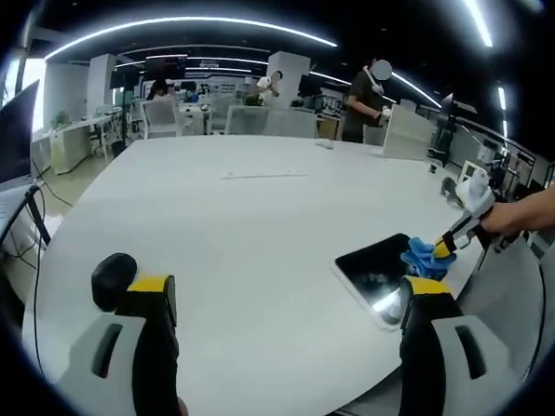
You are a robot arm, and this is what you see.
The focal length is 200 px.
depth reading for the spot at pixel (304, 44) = 405.4cm
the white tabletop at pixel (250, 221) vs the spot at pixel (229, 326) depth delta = 20.7cm
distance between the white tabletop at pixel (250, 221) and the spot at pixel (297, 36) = 569.6cm
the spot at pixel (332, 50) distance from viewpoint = 404.3cm
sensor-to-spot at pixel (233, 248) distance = 35.0cm
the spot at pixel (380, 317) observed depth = 23.6cm
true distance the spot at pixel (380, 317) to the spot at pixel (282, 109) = 183.0cm
